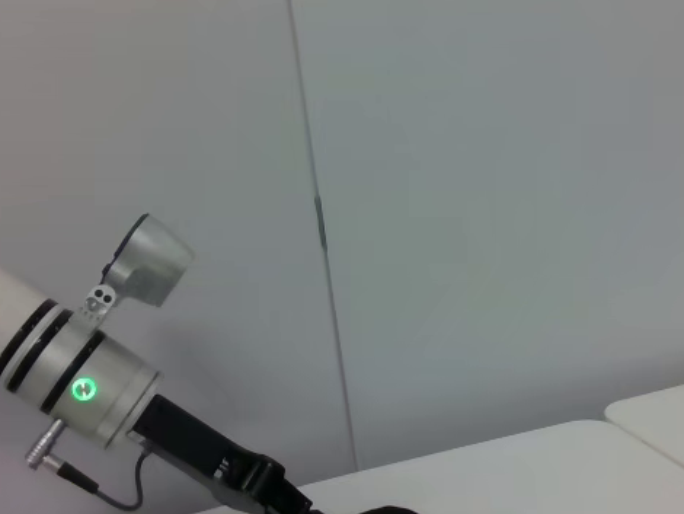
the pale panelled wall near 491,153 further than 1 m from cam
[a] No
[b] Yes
a
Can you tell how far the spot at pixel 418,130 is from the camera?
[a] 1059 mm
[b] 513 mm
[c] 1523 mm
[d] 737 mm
d
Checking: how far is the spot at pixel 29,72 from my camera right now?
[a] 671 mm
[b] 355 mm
a
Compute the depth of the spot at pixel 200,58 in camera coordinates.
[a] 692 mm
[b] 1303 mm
a
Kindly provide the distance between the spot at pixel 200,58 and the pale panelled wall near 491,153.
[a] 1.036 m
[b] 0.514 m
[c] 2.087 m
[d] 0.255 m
d
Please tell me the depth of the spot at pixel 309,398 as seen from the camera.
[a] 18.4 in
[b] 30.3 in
b
